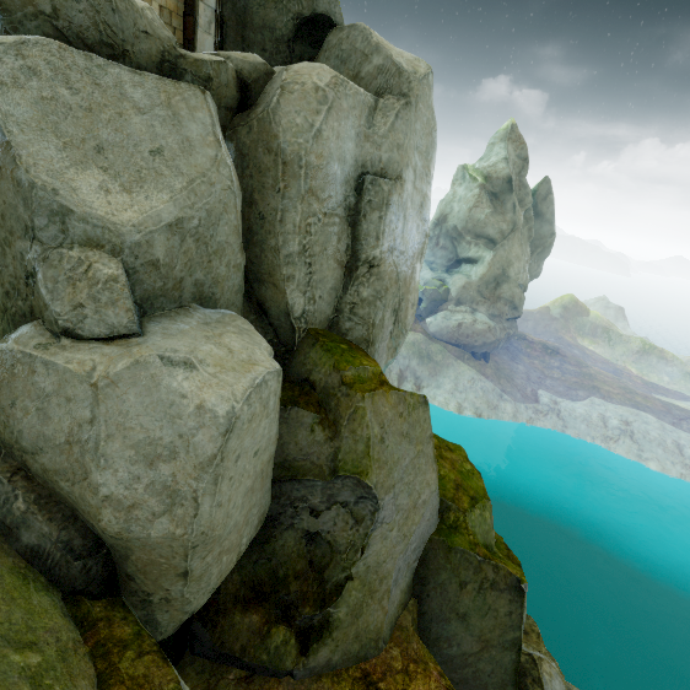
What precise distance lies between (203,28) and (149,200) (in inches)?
296

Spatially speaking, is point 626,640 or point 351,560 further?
point 626,640

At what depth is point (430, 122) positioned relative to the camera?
13970 mm

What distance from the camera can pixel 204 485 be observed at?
6.20 metres

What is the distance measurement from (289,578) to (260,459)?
418 centimetres

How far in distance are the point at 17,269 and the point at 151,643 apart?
6741 mm

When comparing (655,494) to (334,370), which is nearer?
(334,370)

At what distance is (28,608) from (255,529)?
4233 millimetres

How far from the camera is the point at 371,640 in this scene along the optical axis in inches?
395

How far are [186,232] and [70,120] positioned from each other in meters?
2.40

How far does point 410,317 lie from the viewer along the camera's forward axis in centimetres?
1570

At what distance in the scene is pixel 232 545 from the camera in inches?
304

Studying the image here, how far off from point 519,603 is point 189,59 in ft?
55.4

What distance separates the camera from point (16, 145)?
6.14 meters

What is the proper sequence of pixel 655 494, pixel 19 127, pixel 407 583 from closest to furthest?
pixel 19 127 → pixel 407 583 → pixel 655 494

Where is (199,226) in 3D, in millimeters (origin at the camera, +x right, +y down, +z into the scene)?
(-2912, -2359, 7990)

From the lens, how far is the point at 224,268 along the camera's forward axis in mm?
9001

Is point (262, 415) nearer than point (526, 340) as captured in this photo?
Yes

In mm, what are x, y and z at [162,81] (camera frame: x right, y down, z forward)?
(-3470, -5001, 7703)

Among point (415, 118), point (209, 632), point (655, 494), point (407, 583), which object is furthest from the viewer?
point (655, 494)

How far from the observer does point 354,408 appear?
995cm

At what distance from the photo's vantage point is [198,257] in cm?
820

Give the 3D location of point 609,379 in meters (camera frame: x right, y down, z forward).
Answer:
(37.24, 5.00, 54.78)
